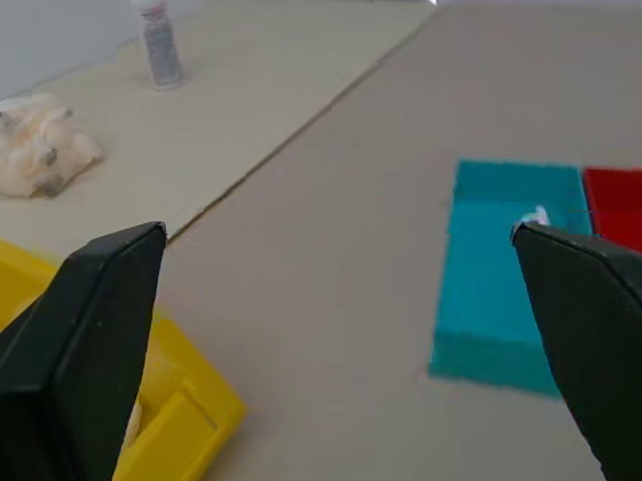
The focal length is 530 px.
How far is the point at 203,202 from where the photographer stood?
37.9 cm

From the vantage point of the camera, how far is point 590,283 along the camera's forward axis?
80 millimetres

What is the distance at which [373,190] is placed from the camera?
0.37 meters

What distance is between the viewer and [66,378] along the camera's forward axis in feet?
0.20

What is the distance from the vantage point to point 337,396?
0.798 ft

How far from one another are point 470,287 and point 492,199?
0.276 feet

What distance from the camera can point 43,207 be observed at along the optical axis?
39.3 centimetres

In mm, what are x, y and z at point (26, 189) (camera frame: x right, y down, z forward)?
(-228, -40, 389)

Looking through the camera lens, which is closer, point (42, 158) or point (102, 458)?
point (102, 458)

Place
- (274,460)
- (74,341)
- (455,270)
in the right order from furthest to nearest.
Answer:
(455,270), (274,460), (74,341)

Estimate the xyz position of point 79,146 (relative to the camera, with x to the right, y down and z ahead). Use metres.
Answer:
(-0.200, -0.078, 0.419)

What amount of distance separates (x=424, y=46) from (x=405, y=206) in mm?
326

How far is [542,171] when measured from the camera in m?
0.33

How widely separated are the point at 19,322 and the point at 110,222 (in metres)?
0.32

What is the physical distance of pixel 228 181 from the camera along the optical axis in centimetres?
40.0

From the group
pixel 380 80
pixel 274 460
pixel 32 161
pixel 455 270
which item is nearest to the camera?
pixel 274 460

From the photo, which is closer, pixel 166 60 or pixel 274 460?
pixel 274 460

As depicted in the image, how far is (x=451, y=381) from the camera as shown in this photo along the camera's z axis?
0.24 meters

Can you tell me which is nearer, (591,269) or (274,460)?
(591,269)

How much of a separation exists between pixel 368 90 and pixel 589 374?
1.517 feet

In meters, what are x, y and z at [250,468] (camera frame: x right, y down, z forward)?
(-0.029, 0.094, 0.217)

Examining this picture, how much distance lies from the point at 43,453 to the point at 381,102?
18.13 inches

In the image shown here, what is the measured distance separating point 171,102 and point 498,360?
424 millimetres
